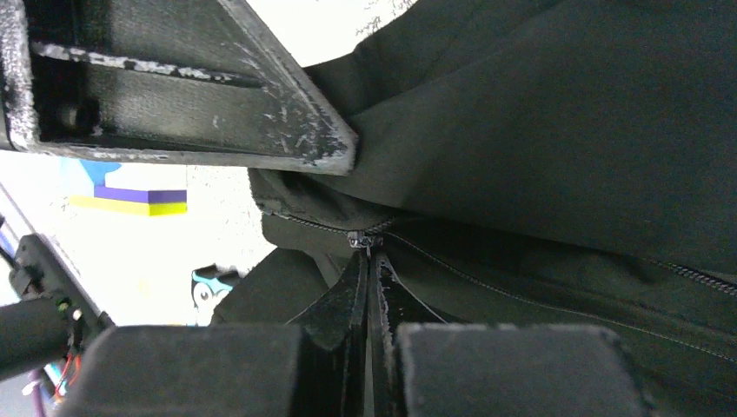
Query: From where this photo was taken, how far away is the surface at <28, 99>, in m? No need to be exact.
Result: About 0.08 meters.
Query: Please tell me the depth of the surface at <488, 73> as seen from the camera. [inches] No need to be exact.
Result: Roughly 5 inches from the viewpoint.
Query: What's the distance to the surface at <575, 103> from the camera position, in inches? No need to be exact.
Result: Around 4 inches.
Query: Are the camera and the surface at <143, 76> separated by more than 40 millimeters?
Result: yes
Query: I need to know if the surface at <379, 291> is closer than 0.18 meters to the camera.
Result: yes
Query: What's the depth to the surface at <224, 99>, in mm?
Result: The camera is 103 millimeters from the surface at <224, 99>.
